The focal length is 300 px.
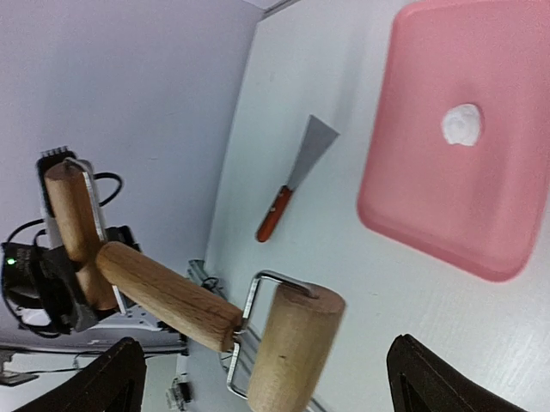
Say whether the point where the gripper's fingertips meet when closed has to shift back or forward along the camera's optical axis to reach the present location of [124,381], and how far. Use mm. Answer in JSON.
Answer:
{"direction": "back", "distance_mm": 18}

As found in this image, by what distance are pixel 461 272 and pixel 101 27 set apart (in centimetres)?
80.9

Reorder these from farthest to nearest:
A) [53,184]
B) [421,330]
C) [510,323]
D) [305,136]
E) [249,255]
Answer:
[249,255] > [305,136] > [421,330] > [510,323] > [53,184]

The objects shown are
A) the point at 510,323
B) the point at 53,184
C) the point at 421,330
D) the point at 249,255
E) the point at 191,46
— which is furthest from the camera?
the point at 191,46

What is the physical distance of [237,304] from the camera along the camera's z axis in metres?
0.623

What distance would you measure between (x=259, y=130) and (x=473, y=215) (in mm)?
471

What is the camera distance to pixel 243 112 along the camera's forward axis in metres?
0.701

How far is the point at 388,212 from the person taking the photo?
1.098 ft

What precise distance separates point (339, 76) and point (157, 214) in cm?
54.9

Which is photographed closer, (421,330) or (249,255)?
(421,330)

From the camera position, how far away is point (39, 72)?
485 mm

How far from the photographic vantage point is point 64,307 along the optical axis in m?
0.193

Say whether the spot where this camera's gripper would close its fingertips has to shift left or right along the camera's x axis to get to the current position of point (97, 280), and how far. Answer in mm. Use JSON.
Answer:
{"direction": "left", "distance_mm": 108}

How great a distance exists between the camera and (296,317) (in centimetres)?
10.0

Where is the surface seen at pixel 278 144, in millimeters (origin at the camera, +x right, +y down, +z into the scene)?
(18, -118, 555)

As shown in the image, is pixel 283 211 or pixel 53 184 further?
pixel 283 211

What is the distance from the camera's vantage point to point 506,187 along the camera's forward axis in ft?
0.703

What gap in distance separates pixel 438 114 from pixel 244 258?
0.464 meters

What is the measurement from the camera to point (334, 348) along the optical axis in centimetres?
37.6

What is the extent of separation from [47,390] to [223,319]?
1.126 metres

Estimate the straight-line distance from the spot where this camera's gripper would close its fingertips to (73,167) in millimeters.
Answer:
145

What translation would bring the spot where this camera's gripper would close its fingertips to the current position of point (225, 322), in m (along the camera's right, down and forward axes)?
(-0.020, -0.003, 0.022)

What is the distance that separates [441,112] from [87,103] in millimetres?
689

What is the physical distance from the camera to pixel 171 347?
33.03 inches

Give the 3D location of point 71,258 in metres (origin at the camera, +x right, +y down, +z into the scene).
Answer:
(-0.125, 0.033, 0.158)

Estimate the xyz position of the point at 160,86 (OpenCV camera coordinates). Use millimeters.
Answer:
(-263, -293, 647)

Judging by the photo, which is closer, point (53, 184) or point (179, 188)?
point (53, 184)
